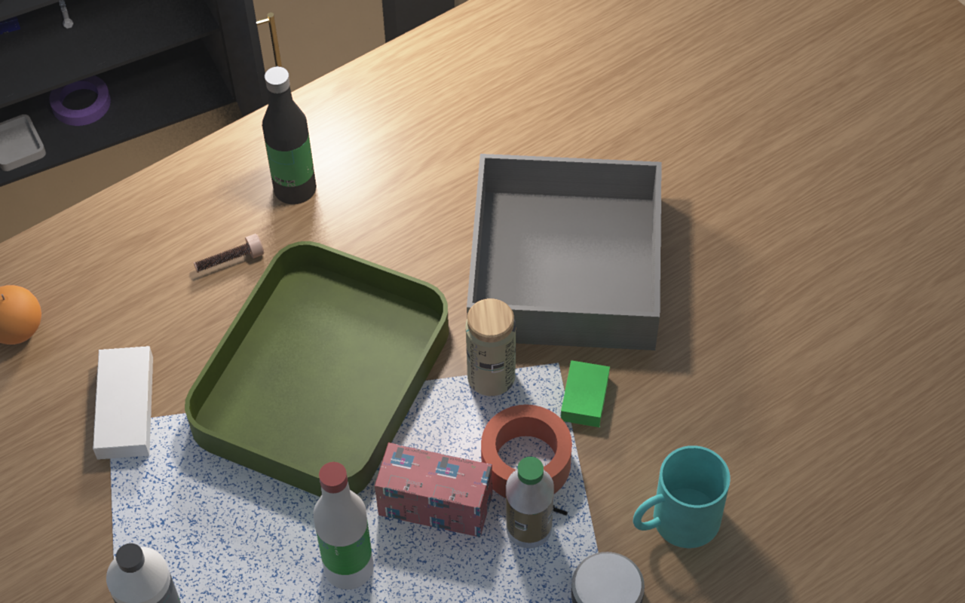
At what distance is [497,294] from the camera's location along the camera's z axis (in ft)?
7.47

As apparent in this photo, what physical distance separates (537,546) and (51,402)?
25.61 inches

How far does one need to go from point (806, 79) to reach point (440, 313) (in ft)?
2.19

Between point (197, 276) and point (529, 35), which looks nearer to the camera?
point (197, 276)

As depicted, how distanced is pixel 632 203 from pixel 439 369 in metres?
0.37

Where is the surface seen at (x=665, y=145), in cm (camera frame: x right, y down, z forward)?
(25.8, -21.9, 242.2)

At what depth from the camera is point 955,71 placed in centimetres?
249.4

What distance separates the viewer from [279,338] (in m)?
2.24

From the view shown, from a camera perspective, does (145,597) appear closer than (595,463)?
Yes

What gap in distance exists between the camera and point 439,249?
2325 millimetres

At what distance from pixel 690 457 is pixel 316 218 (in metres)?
0.64

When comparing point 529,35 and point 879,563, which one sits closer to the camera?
point 879,563

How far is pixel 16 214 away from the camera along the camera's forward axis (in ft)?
10.65

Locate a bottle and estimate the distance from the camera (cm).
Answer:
(140,576), 190.3 cm

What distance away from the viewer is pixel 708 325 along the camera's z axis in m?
2.25

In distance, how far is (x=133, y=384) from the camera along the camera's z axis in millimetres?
2174

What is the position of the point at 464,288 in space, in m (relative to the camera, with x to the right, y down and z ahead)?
(-0.024, -0.018, 2.288)

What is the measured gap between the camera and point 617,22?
255.6cm
